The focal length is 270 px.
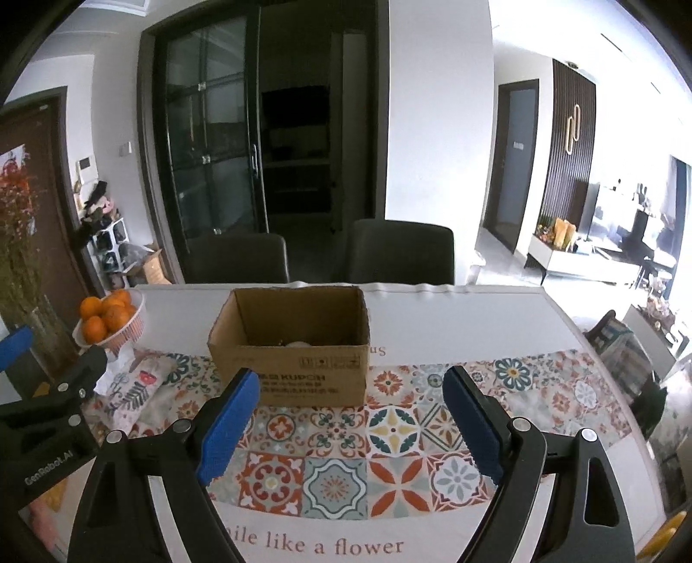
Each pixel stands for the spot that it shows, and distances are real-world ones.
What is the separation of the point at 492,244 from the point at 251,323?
3203 mm

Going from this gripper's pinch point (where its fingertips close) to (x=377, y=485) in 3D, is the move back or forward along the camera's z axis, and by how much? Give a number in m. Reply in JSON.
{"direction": "forward", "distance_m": 0.184}

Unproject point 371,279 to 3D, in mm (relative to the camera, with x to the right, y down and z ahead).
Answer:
(73, -64, 912)

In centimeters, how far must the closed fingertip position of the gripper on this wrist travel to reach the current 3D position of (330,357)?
22.4

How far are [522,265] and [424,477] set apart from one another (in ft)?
9.437

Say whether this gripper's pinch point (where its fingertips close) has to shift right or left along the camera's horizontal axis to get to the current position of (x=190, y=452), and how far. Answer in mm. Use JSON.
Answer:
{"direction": "left", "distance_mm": 51}

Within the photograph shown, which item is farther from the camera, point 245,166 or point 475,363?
point 245,166

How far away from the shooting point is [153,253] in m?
1.501

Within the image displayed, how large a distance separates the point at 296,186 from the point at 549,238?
2.926 metres

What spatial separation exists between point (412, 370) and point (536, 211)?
8.728 feet

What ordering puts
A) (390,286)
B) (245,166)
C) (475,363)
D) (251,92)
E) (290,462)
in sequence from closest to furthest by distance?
(290,462), (475,363), (390,286), (251,92), (245,166)

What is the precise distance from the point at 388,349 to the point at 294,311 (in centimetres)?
20.9

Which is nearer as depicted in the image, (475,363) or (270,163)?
(475,363)

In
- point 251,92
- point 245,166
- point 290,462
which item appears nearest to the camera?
point 290,462

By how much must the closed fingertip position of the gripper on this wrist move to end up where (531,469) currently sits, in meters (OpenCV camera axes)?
(0.050, 0.012, -0.079)

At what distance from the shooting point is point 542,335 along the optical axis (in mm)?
558

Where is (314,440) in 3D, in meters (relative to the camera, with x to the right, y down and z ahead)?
(-0.056, 0.224, 0.377)

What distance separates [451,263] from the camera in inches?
34.25

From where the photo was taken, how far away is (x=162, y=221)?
4.862 feet

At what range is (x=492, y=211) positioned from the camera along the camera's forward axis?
3.324 metres

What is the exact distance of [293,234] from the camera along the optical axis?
284.1cm

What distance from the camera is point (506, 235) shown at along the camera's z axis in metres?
3.110

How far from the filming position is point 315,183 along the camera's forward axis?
304.8 centimetres

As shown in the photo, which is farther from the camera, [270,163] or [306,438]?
[270,163]

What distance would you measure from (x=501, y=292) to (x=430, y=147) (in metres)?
0.942

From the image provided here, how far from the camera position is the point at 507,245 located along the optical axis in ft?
9.657

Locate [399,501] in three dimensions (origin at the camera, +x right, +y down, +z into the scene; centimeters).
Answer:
(7.0, 28.6, 29.1)
